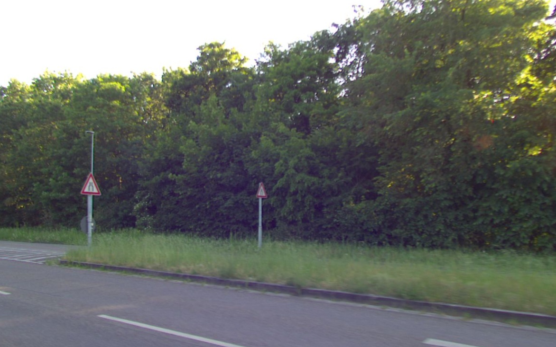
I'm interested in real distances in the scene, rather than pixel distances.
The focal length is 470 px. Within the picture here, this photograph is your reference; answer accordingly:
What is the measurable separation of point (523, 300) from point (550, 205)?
16.0 m

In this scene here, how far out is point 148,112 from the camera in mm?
49297

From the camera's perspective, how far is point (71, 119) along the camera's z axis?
131 ft

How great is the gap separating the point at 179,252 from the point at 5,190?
38.3 meters

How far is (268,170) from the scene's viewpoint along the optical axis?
89.1 ft

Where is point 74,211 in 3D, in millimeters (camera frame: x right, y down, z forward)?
(-17198, 3064, 38275)

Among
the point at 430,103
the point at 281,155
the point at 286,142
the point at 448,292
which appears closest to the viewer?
the point at 448,292

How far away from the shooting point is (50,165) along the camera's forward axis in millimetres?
40500

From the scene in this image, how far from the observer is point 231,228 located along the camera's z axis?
30.1 meters

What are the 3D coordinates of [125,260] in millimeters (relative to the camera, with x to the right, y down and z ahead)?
(-4164, 2307, 12461)

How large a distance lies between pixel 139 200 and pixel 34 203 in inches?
463

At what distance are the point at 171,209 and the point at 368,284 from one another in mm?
26182

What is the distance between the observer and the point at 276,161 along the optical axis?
1074 inches

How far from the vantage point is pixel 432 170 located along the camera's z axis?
22320mm

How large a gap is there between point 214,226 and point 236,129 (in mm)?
6353

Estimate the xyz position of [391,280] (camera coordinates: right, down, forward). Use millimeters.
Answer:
(1980, 1846, 8557)

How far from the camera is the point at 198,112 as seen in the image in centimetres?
3773

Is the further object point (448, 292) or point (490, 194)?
point (490, 194)

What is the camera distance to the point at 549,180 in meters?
21.0

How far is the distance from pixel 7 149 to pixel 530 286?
5705 centimetres

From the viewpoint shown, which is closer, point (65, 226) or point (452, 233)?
point (452, 233)

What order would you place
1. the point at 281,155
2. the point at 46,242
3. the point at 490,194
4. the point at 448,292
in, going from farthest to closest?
the point at 46,242 → the point at 281,155 → the point at 490,194 → the point at 448,292
